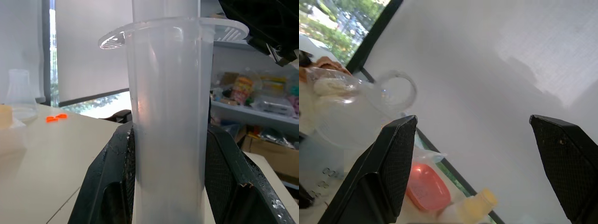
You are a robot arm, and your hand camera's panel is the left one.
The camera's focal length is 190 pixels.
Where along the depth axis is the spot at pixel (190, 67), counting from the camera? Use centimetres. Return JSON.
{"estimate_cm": 7.0}
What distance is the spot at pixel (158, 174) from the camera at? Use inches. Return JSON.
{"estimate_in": 3.2}
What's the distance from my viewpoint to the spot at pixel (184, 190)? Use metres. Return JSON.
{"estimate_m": 0.082}
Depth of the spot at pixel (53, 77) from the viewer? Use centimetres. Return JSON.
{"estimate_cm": 91.0}
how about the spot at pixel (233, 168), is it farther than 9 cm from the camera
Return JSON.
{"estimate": false}
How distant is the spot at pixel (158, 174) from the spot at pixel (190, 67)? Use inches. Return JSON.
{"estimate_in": 1.9}
